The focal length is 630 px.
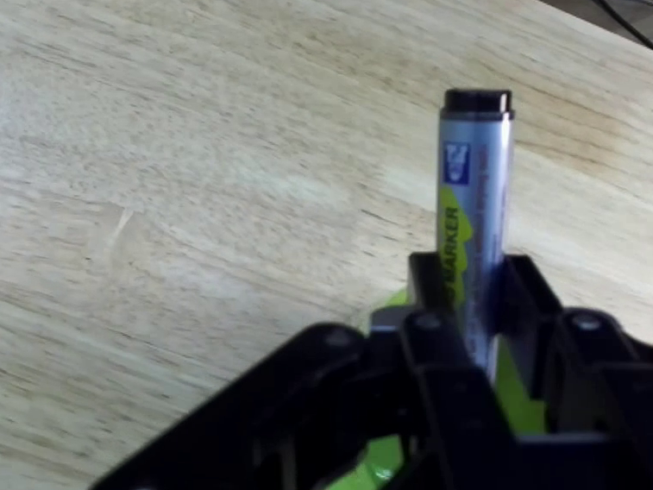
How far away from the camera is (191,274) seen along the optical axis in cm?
28.4

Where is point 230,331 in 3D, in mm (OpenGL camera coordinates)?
(-42, -38, -282)

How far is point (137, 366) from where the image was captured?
0.899 feet

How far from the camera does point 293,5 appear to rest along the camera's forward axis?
1.040 ft

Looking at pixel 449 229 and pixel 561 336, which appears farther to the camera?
pixel 449 229

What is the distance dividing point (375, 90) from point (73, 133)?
0.143 m

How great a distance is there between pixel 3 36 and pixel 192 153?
100mm

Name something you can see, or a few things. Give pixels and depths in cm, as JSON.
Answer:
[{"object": "marker", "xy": [477, 209], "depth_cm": 15.8}]

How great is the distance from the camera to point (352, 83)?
1.028 feet

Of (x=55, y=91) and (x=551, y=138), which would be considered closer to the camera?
(x=55, y=91)

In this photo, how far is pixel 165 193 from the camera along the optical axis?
289 mm

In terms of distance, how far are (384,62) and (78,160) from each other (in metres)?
0.153

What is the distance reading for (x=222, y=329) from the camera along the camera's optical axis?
0.925ft

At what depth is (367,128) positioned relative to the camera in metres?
0.310

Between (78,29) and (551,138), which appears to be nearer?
(78,29)

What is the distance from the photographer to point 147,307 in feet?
0.916

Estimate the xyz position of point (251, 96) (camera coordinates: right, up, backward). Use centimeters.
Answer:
(-3.6, 7.2, -30.4)

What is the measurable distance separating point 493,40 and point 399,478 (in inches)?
11.41
